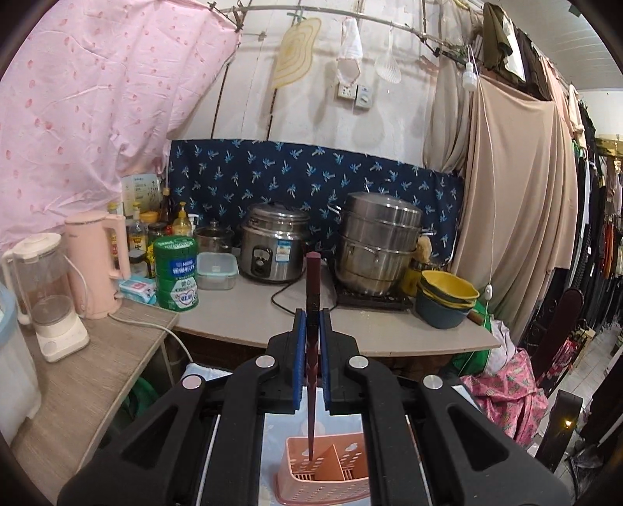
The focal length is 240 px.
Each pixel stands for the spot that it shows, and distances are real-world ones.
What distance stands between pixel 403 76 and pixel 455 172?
0.594 metres

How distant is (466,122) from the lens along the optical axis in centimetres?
86.8

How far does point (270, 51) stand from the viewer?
88.4cm

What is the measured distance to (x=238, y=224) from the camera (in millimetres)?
1070

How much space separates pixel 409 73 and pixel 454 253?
996 mm

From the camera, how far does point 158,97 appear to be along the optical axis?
63.8 centimetres

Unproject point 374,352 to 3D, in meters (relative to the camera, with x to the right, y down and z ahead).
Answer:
(0.162, 0.261, 0.572)

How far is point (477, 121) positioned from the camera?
814 millimetres

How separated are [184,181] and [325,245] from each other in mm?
748

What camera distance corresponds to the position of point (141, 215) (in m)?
0.806

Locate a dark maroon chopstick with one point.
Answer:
[312,280]

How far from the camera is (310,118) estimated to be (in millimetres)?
1023

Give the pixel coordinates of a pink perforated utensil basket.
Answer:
(343, 487)

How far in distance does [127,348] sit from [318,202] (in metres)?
0.897

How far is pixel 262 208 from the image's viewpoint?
0.801 metres

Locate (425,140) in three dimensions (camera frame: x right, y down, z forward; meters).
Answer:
(0.605, -0.595, 1.073)

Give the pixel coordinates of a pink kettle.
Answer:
(97,261)

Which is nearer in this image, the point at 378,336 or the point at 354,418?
the point at 354,418

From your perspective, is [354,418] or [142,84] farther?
[142,84]

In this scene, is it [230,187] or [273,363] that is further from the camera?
[230,187]
